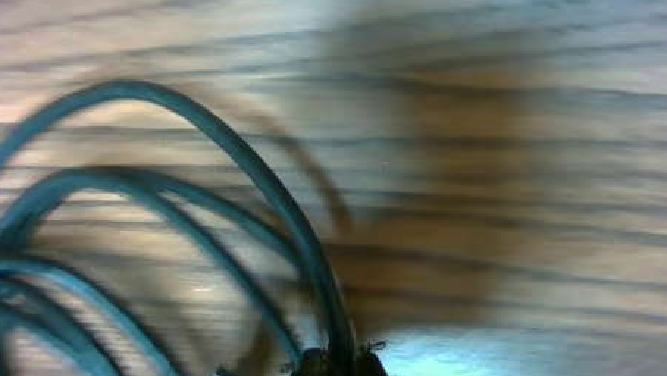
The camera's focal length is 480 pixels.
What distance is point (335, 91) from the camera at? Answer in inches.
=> I'd estimate 3.8 inches.
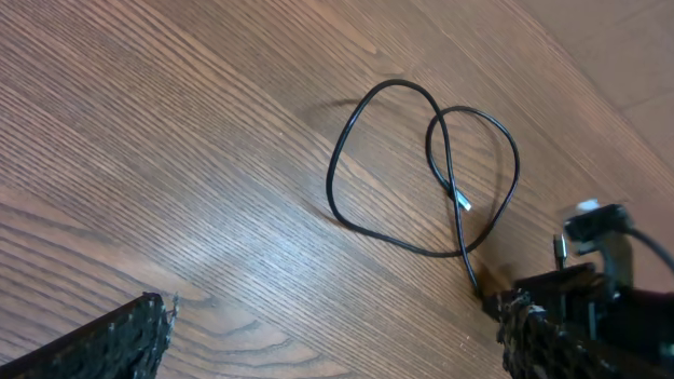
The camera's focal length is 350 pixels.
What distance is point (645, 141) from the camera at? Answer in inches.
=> I'd estimate 23.3 inches.
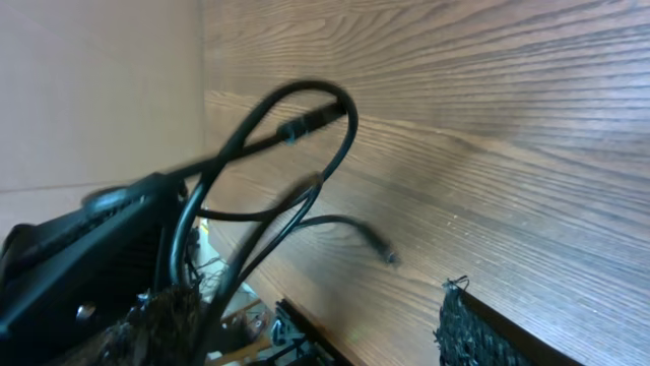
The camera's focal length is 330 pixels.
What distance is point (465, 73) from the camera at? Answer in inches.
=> I'd estimate 12.1 inches.
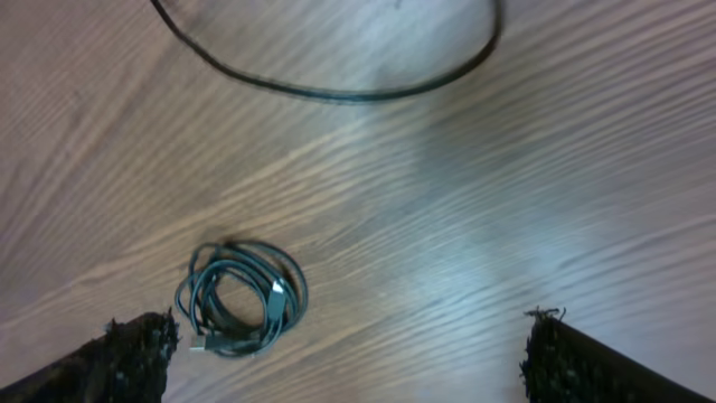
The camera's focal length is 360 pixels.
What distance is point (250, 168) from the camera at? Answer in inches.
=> I'd estimate 11.3 inches.
